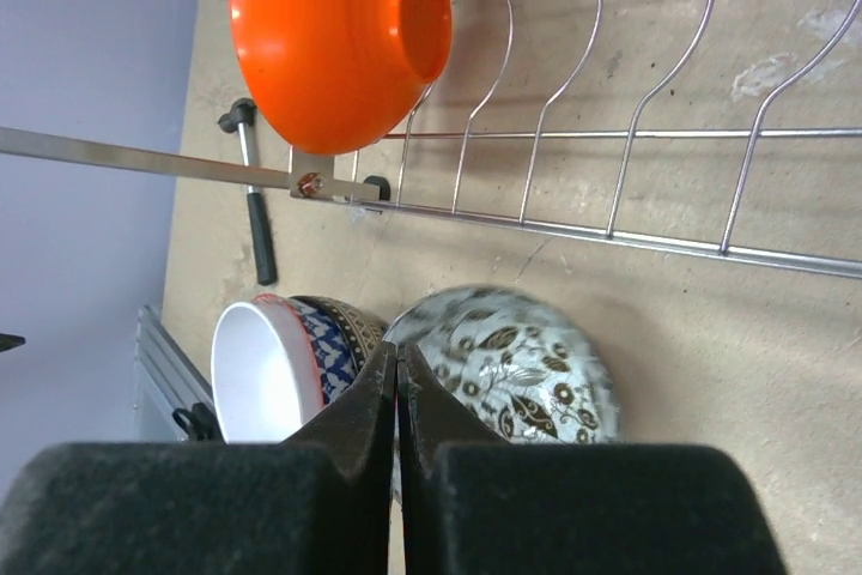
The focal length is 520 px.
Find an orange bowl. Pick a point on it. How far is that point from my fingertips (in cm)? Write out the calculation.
Where the fingertips would meet: at (396, 349), depth ≈ 15.0 cm
Orange bowl: at (341, 59), depth ≈ 20.6 cm
Forward = object depth − fingertip depth = 20.6 − 15.0 = 5.6 cm
Right of the fingertips ≈ -2.3 cm
Down from the fingertips ≈ -10.9 cm
Distance = √(forward² + right² + down²) = √(5.6² + (-2.3)² + (-10.9)²) = 12.5 cm
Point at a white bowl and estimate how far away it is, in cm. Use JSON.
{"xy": [263, 370], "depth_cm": 33.9}
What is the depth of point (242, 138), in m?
0.46
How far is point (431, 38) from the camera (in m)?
0.23
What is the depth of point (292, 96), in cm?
21.5
